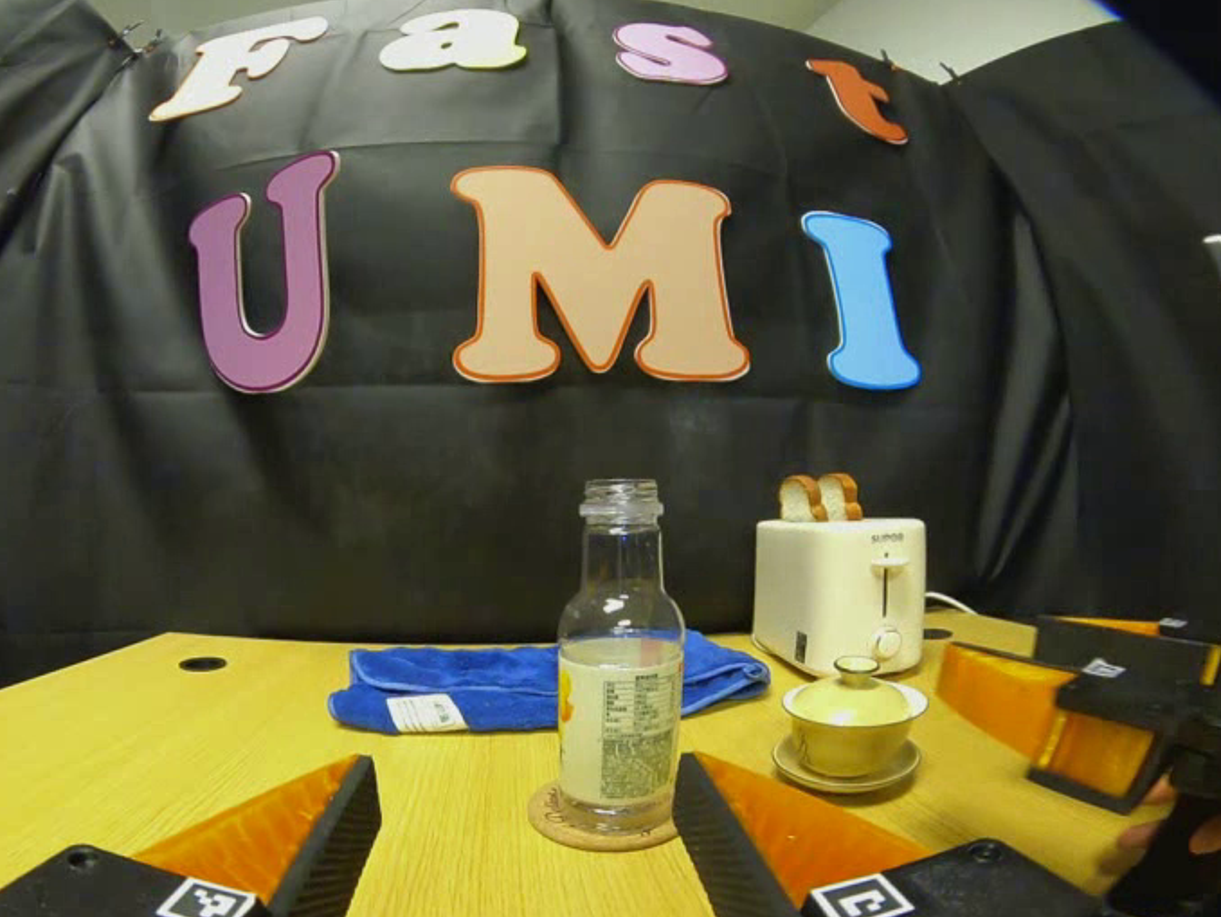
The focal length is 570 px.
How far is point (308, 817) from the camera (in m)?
0.105
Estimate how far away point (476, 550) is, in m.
0.660
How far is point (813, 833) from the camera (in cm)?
9.3
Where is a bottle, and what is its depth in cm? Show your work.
Position in the image: (618, 667)
Endpoints: (557, 656), (683, 656)
Size in pixels = 683 − 557 = 126 px
Actual size ≈ 5.6 cm
Depth = focal length × actual size ÷ size in pixels = 570 × 5.6 ÷ 126 = 25.3 cm
